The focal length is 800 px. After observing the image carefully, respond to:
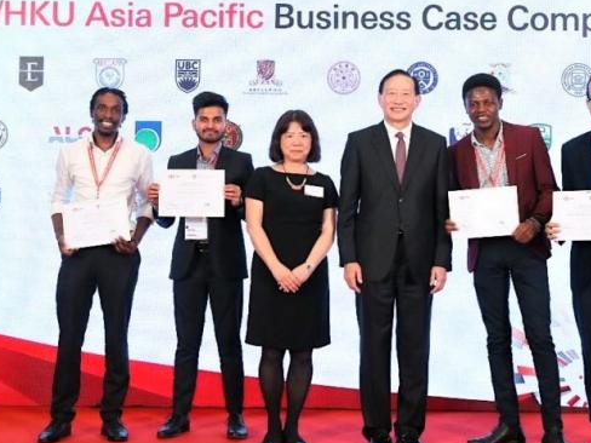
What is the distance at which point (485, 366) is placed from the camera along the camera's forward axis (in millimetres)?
4756

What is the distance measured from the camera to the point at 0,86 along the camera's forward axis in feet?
16.1

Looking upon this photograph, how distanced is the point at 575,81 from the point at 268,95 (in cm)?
184

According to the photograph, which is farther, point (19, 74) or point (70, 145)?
point (19, 74)

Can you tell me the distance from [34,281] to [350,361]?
1964mm

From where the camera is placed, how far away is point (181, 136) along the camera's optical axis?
191 inches

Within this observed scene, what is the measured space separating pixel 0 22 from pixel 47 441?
102 inches

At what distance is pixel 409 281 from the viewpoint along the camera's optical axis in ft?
11.7

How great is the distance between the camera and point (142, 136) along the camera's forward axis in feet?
15.9

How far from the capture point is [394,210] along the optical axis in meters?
3.54

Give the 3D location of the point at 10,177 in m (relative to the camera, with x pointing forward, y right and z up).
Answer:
(4.88, -1.72, 0.27)

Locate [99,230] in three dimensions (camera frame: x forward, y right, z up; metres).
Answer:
(3.74, -0.91, -0.04)

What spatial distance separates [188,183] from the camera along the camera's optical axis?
3766mm

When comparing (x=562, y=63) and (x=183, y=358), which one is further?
(x=562, y=63)

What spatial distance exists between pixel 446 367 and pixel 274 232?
68.6 inches

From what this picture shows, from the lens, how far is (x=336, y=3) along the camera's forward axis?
4.85m

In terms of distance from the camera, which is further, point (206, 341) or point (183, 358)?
point (206, 341)

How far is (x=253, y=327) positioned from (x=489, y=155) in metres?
1.33

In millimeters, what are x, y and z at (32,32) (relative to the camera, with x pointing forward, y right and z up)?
(4893, -1598, 1151)

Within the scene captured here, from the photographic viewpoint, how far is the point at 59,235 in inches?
153

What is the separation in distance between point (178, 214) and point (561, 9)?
267 centimetres
